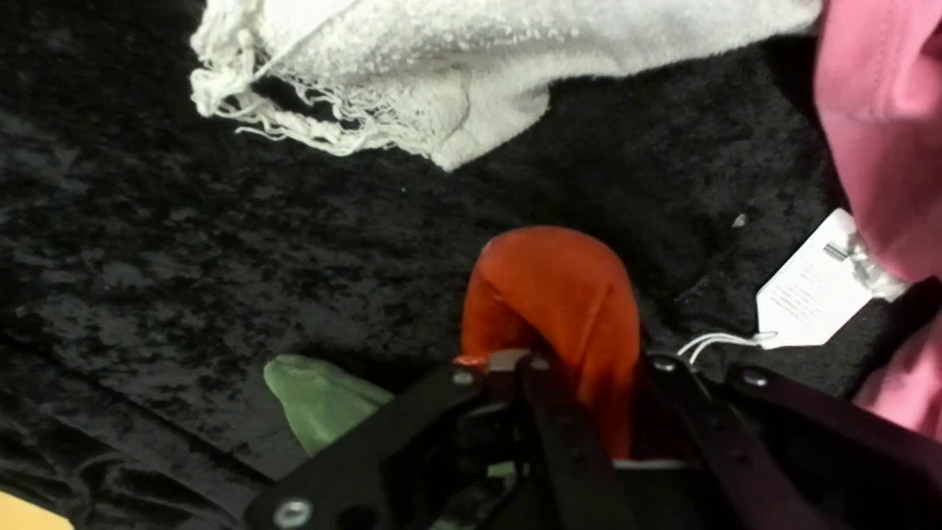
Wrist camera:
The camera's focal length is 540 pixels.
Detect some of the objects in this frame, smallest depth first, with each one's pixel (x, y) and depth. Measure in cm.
- pink cloth: [879, 73]; 14.0 cm
- white frayed towel: [448, 82]; 16.7 cm
- white paper tag: [818, 290]; 19.6 cm
- black velvet cloth: [154, 255]; 20.2 cm

